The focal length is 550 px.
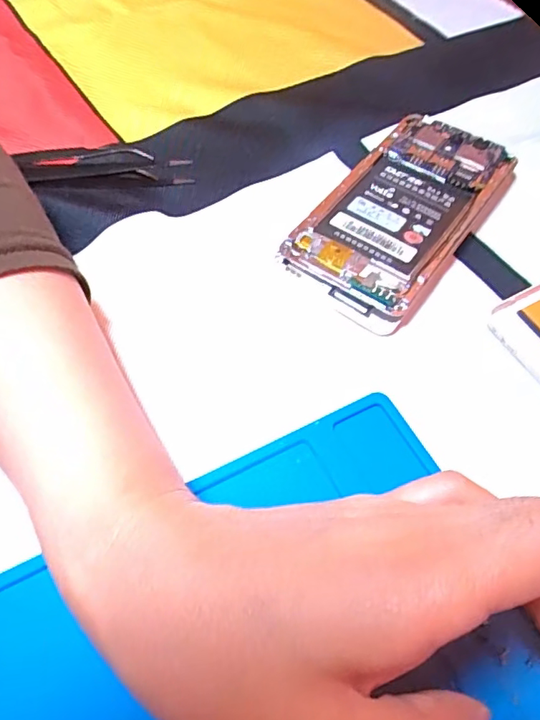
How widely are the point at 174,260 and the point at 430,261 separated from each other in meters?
0.144

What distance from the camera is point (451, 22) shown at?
477 mm

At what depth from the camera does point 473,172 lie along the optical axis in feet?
0.985

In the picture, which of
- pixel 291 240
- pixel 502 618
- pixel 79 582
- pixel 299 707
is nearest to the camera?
pixel 299 707

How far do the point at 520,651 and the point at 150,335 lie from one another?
263 mm

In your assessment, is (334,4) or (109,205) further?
(334,4)

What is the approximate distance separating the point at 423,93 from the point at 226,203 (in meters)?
0.150

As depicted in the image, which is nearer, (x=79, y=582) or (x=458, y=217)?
(x=79, y=582)

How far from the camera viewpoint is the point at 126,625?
0.458 ft

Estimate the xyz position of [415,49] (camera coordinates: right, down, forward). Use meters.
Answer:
(0.104, -0.221, 0.391)

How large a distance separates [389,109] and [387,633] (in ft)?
1.014

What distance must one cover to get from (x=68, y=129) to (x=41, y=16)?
0.127m

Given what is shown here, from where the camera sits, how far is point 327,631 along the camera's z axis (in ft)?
0.394

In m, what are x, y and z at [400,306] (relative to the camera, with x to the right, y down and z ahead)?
(0.060, -0.025, 0.253)

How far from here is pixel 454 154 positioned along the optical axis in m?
0.306

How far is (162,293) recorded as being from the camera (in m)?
0.337

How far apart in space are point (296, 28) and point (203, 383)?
266 mm

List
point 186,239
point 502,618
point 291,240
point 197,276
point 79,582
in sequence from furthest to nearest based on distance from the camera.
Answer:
point 197,276, point 186,239, point 291,240, point 502,618, point 79,582

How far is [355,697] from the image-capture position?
12.7 centimetres

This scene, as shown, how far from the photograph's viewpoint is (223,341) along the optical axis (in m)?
0.384

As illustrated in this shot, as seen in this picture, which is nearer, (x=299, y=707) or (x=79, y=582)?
(x=299, y=707)

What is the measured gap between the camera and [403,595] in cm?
12.2

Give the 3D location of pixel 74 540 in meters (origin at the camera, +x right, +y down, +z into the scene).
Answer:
(-0.054, 0.050, 0.153)
